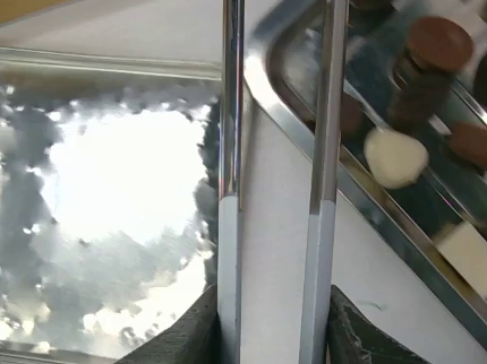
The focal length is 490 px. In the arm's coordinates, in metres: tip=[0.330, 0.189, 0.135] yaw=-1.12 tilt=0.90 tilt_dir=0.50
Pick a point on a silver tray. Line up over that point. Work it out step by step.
Silver tray: at (69, 260)
Going straight down, the gripper lands at: (289, 271)
Error right in the picture: about -0.128 m
Error up in the picture: about 0.006 m
Picture right, in the arm's axes = (cos(yaw), sin(yaw)) = (cos(-1.12), sin(-1.12)) = (0.436, -0.900)
Picture up, in the arm's axes = (-sin(yaw), cos(yaw)) = (0.900, 0.436)
Move = error right * picture right + error up * picture up = -0.128 * (0.436, -0.900) + 0.006 * (0.900, 0.436) = (-0.050, 0.118) m
Target = tip + move = (0.330, 0.189) + (-0.050, 0.118) = (0.280, 0.307) m
Length of the move = sqrt((-0.050)^2 + 0.118^2) = 0.128 m
Already lined up (within 0.02 m)? 0.128 >= 0.02, so no
